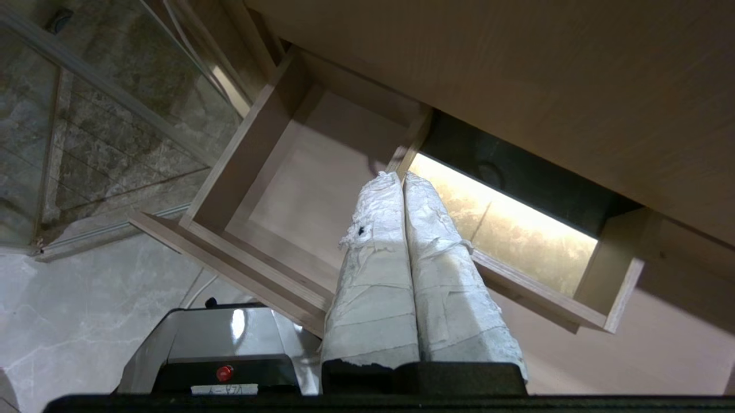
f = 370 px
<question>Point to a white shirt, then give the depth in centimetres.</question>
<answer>Not in the image</answer>
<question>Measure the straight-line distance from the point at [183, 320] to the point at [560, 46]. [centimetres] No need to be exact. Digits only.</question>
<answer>73</answer>
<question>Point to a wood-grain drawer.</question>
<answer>[240, 167]</answer>
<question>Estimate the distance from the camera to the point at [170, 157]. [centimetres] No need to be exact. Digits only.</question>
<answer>102</answer>
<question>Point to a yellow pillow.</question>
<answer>No yellow pillow in view</answer>
